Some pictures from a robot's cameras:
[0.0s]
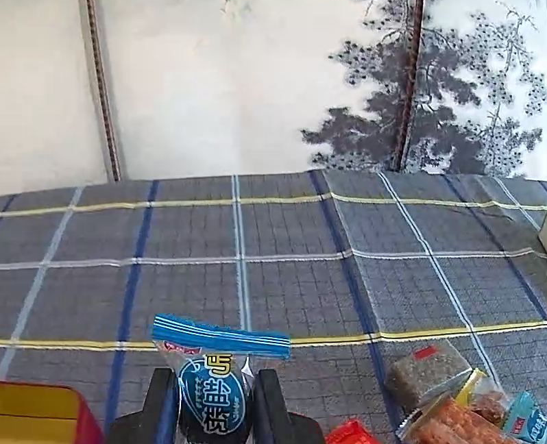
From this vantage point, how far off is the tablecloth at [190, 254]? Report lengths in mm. About 426 mm from the camera.
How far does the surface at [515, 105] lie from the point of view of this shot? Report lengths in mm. Looks like 727 mm.
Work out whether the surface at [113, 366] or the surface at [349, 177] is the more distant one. The surface at [349, 177] is farther.
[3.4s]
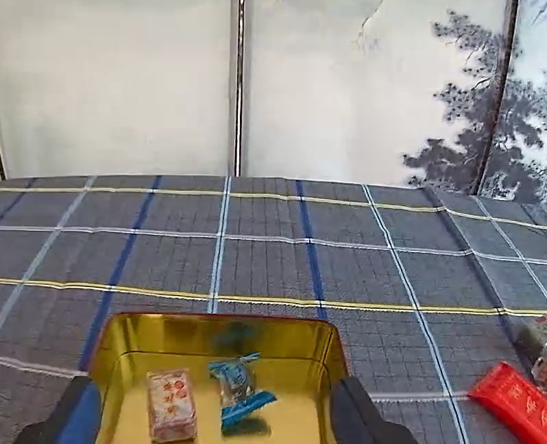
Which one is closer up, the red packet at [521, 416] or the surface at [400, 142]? The closer one is the red packet at [521, 416].
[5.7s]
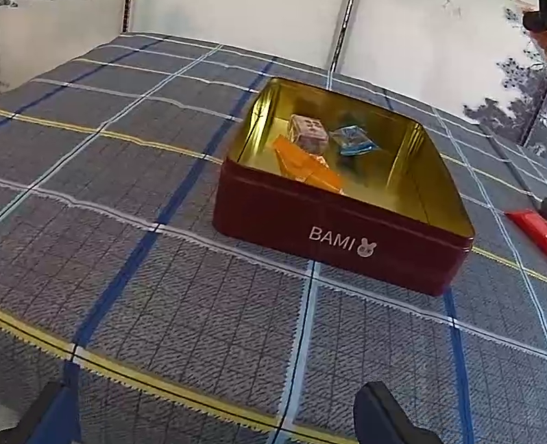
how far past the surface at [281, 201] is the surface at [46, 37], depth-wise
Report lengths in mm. Roughly 710 mm farther from the camera.
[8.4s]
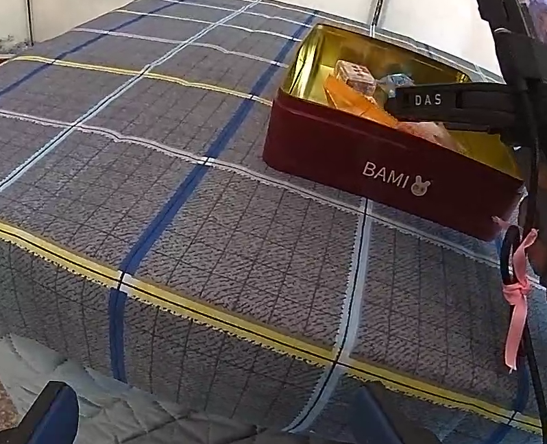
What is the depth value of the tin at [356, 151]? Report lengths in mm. About 253 mm from the camera.
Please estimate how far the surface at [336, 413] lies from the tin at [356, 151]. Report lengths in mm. Around 151 mm.
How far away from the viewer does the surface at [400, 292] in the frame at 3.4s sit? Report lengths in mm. Roughly 436 mm.
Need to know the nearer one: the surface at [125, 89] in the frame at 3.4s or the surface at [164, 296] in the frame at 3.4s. The surface at [164, 296] in the frame at 3.4s, it seems.
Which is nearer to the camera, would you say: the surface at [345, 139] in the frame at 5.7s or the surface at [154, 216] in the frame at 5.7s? The surface at [154, 216] in the frame at 5.7s is nearer.
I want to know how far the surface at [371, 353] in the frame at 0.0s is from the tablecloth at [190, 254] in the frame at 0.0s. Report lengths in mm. Best guess: 206 mm.
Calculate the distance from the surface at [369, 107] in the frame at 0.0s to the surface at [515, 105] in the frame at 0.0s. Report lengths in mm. 334 mm
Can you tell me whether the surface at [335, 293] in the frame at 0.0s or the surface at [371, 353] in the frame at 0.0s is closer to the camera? I'd say the surface at [371, 353] in the frame at 0.0s.
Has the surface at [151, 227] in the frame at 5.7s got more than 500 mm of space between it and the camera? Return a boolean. false
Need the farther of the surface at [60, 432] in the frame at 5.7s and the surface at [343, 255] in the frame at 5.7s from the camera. Looks like the surface at [343, 255] in the frame at 5.7s.
